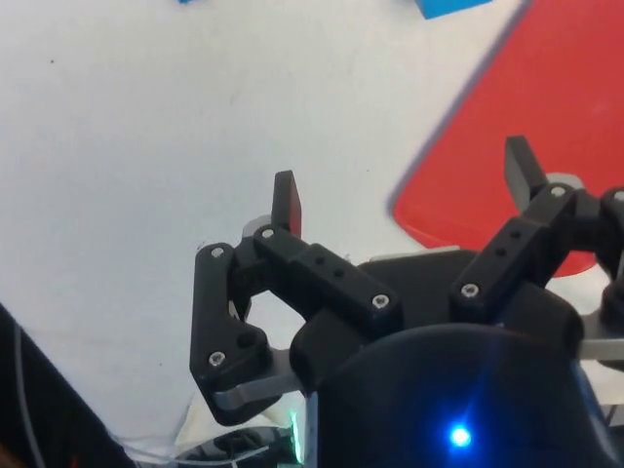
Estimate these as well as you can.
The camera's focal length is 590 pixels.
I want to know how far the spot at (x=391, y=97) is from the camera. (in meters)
0.503 m.
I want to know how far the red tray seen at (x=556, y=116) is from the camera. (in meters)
0.525 m.
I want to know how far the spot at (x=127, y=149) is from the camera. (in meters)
0.517 m.
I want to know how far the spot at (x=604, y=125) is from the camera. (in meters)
0.536 m.
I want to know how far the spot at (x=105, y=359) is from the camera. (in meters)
0.729 m.
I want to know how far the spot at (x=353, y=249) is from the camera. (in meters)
0.627 m.
